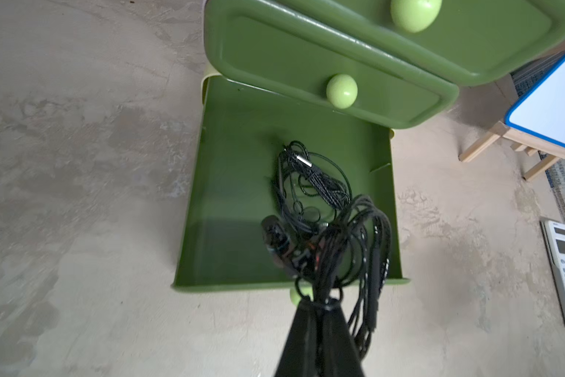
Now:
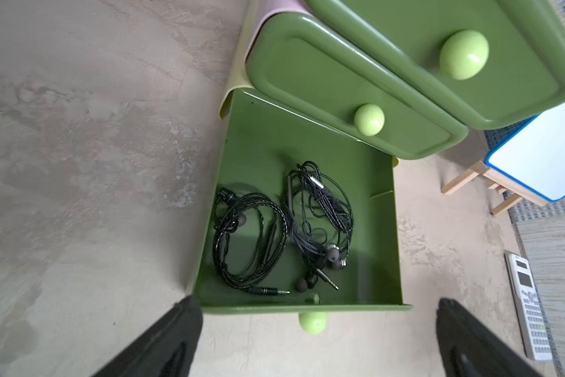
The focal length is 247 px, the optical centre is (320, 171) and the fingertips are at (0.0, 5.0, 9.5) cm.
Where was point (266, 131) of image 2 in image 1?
[251, 116]
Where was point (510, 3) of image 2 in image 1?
out of view
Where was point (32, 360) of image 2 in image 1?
[56, 333]
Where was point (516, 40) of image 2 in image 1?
out of view
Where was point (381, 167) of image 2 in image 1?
[379, 140]
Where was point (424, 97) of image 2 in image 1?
[395, 57]
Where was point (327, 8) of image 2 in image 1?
out of view
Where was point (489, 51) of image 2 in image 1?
out of view
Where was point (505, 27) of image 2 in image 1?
out of view
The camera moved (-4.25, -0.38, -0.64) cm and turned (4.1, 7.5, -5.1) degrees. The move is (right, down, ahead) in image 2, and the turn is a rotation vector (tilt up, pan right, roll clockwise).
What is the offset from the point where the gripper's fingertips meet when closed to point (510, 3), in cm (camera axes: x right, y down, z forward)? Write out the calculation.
In image 1: out of view, so can't triangulate
Estimated depth ~ 11.4 cm
Right of the camera ~ 8.8 cm
Down from the camera ~ -7.2 cm
Offset = (right, down, depth) - fingertips = (8.8, -7.2, 11.4) - (0.0, 5.0, 9.5) = (8.8, -12.2, 1.9) cm
Would the fingertips close on that exact spot? no
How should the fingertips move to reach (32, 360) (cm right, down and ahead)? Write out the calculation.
In image 1: (56, 333)
Lens distortion: small
Without the rotation = (56, 333) rotated by (-4.1, -7.5, 5.1) degrees = (-63, 361)
Parallax in x = -63 - 32 = -95 px
Pixels from centre = -63 - 320 = -383 px
Depth = (focal length * move right - pixels from centre * move ahead) / parallax = (247 * (-4.25) - (-383) * (-0.64)) / (-95) = (-1049.75 - 245.12) / (-95) = -1294.87 / (-95) = 13.6 cm
Right of the camera ~ -15.9 cm
Down from the camera ~ 9.8 cm
Offset = (right, down, depth) - fingertips = (-15.9, 9.8, 13.6) - (0.0, 5.0, 9.5) = (-15.9, 4.8, 4.1) cm
Would the fingertips close on that exact spot? no
